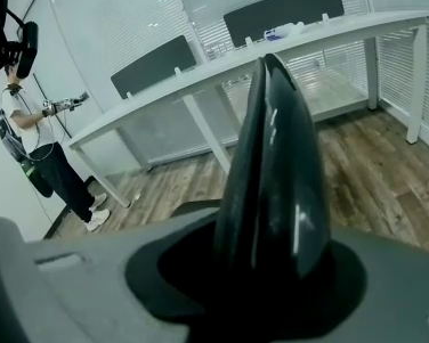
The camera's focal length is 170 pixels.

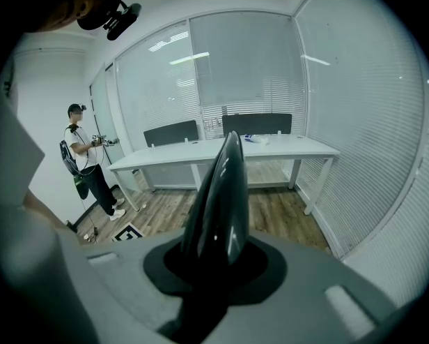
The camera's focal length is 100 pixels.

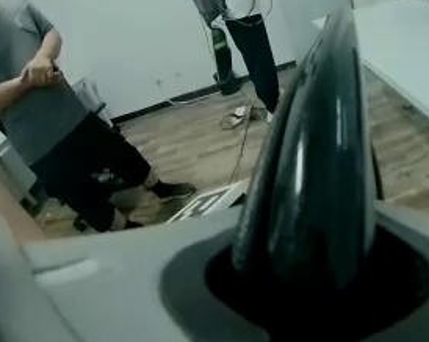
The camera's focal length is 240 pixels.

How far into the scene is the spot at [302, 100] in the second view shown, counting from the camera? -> Depth: 2.7 ft.
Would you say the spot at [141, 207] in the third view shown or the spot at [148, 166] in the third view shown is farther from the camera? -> The spot at [141, 207] in the third view shown, I'd say.
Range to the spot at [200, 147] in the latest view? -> About 6.5 ft.
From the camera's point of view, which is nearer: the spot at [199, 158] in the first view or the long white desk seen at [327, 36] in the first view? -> That's the long white desk seen at [327, 36] in the first view.
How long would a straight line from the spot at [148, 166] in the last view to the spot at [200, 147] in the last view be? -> I'd say 2.0 ft.
